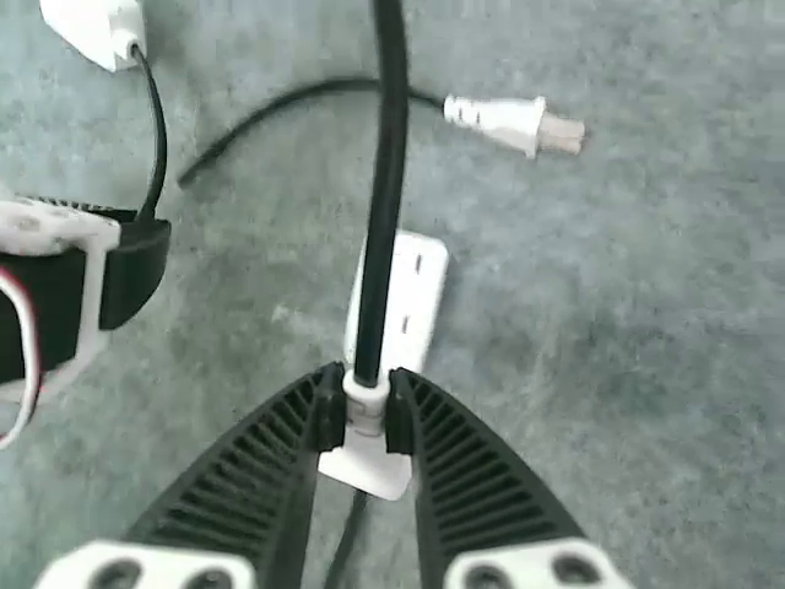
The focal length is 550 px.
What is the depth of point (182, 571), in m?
0.07
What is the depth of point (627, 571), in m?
0.19
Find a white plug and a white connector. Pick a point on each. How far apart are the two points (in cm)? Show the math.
White plug: pixel (102, 27), depth: about 22.9 cm
White connector: pixel (521, 125), depth: about 20.3 cm
Offset in the image plane: about 17.5 cm
Depth offset = 22.9 - 20.3 = 2.6 cm
Total distance = sqrt(offset in the image plane^2 + depth offset^2) = sqrt(17.5^2 + 2.6^2) = 17.7 cm
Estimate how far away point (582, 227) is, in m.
0.21
